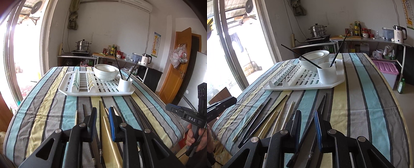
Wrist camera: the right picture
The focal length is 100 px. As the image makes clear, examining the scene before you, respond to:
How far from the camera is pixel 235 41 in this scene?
189.9 centimetres

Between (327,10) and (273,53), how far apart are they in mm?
1207

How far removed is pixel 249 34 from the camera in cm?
232.5

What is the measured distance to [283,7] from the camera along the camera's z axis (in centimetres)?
119.8

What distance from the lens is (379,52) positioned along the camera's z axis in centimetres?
118.2

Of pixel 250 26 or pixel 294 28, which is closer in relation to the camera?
pixel 294 28

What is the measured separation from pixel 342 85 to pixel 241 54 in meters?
2.921

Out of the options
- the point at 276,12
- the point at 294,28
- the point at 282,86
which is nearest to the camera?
the point at 282,86

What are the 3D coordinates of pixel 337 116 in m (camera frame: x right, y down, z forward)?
(0.069, 0.082, 0.234)

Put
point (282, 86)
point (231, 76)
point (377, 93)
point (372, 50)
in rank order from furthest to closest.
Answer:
point (372, 50)
point (231, 76)
point (282, 86)
point (377, 93)

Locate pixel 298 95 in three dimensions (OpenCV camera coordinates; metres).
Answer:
(-0.042, 0.042, 0.341)

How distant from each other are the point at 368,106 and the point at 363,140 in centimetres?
20.8

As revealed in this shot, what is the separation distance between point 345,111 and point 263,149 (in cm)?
22.5

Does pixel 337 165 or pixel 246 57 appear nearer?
pixel 337 165

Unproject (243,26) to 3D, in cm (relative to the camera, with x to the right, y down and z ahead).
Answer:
(-220.3, -200.1, 222.3)

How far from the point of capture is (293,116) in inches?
10.32

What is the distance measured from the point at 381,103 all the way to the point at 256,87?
594mm

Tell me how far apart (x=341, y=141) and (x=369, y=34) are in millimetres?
1660

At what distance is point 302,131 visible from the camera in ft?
0.705

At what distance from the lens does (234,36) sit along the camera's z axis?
183.3 cm

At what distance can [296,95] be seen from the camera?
34.2 centimetres

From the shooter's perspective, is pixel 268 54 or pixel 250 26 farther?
pixel 250 26

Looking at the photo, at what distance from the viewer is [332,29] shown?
1495 mm
